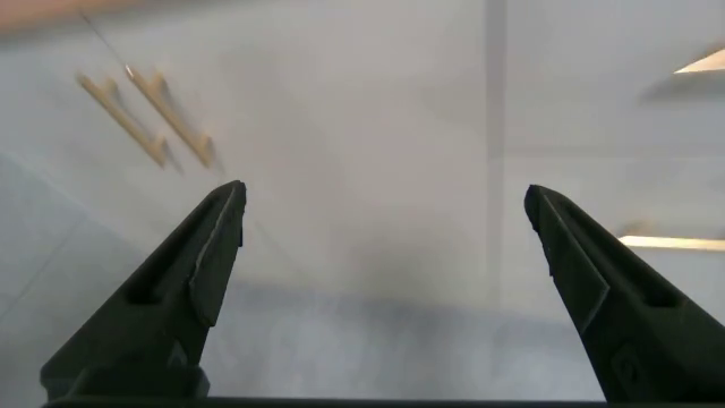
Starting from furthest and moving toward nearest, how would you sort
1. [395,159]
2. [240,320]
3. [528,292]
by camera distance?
[240,320], [528,292], [395,159]

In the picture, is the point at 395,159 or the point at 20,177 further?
the point at 20,177

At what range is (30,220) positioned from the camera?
0.729m

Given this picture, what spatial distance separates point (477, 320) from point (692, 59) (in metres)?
0.675

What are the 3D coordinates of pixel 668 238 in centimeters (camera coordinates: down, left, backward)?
(4.8, -39.5, -47.0)

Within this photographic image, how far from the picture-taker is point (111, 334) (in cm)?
6.8

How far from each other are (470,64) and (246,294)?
935 millimetres

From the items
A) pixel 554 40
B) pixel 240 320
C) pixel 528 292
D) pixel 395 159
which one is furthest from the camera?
pixel 240 320

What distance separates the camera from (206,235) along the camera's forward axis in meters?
0.096

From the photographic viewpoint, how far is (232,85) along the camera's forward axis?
42.2 centimetres

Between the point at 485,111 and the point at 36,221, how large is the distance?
86.9 centimetres

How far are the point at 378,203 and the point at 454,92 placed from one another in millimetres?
218

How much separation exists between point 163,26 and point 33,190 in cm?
59.5

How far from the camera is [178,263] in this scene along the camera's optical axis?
3.44 inches

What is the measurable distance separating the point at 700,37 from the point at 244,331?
1.044 meters

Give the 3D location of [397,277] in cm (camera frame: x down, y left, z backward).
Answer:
(14.9, -7.1, -72.5)

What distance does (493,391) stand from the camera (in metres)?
0.755

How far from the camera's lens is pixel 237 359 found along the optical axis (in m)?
0.966

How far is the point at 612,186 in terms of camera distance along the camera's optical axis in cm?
42.1

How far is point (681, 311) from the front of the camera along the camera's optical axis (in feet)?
0.241

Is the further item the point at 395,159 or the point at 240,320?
the point at 240,320

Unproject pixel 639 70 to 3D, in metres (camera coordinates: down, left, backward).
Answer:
(-0.112, -0.239, -0.314)
